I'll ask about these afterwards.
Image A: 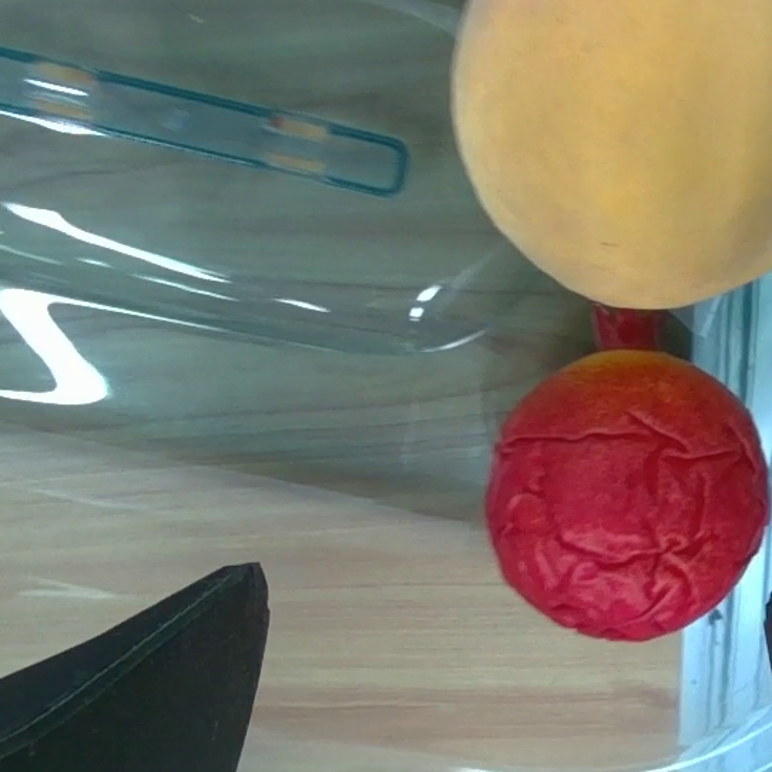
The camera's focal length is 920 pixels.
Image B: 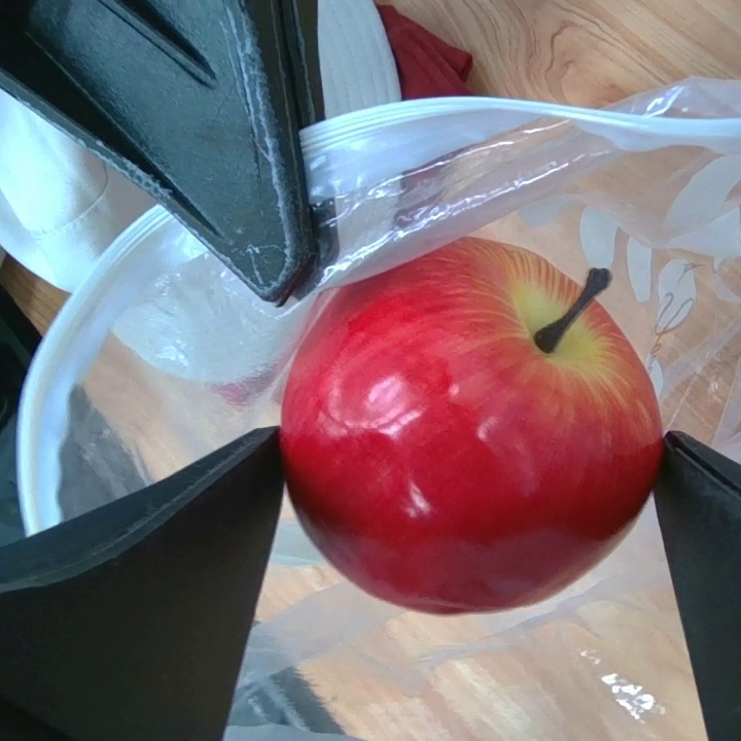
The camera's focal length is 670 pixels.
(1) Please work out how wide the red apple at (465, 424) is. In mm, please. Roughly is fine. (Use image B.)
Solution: 76 millimeters
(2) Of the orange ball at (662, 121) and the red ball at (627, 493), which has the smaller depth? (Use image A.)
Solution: the orange ball
